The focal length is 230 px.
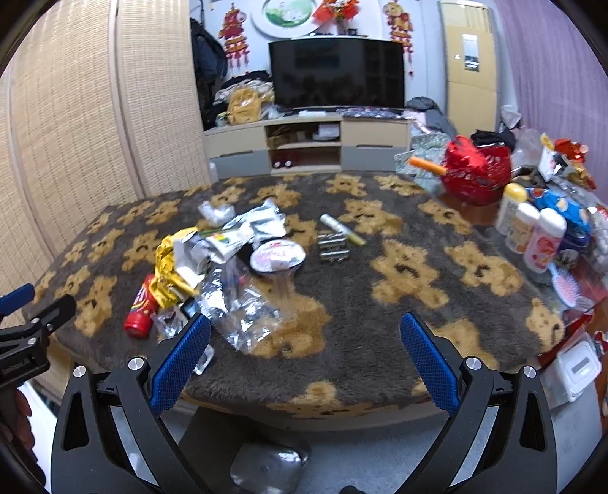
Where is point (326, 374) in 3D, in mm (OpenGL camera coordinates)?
(22, -114, -192)

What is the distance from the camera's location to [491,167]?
377 mm

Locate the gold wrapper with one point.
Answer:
(171, 262)

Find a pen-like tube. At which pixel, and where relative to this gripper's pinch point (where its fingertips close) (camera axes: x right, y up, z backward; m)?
[342, 228], offset (0.060, 0.070, -0.233)

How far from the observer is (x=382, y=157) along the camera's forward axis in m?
1.476

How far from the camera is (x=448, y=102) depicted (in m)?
1.316

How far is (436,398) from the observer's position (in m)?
0.062

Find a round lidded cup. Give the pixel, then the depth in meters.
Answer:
[278, 256], 0.307 meters

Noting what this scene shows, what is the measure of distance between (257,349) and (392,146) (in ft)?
5.253

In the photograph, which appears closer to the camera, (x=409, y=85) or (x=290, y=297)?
(x=290, y=297)

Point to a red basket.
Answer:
(478,173)

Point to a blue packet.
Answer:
[566,212]

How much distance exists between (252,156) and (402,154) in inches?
41.38

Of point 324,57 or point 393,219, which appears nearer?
point 393,219

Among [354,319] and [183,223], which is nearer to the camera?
[354,319]

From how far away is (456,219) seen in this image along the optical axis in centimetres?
37.8

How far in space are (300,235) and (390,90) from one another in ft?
5.968

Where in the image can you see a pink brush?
(566,290)

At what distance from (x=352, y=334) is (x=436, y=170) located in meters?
0.430

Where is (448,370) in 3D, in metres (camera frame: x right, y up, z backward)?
(0.050, -0.042, -0.061)

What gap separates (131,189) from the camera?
0.714 metres

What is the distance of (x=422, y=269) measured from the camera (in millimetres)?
286

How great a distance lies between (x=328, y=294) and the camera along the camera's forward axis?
27.0 cm
